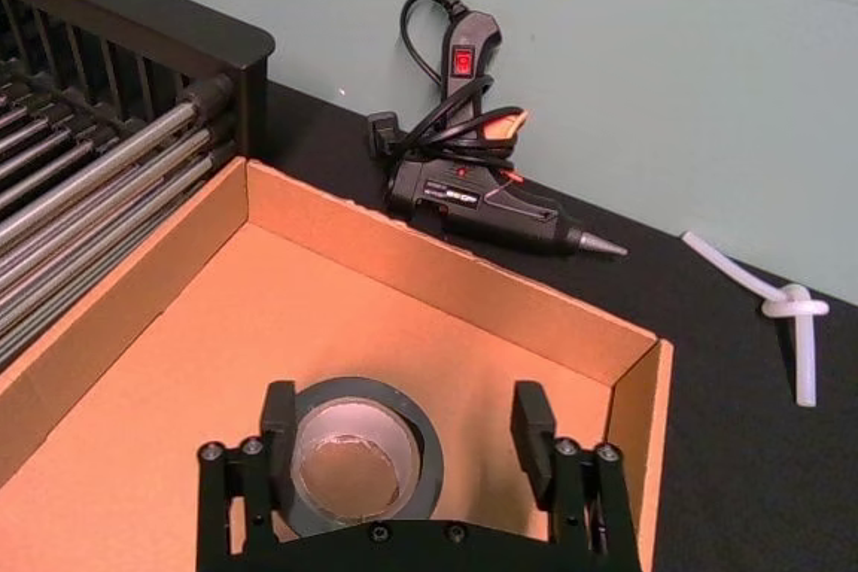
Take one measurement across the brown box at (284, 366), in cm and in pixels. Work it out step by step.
Real span ≈ 22.7 cm
Endpoints: (14, 366), (669, 366)
Span in pixels = 669 - 14 = 655 px
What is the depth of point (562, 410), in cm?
24.5
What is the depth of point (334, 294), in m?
0.272
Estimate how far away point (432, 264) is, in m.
0.258
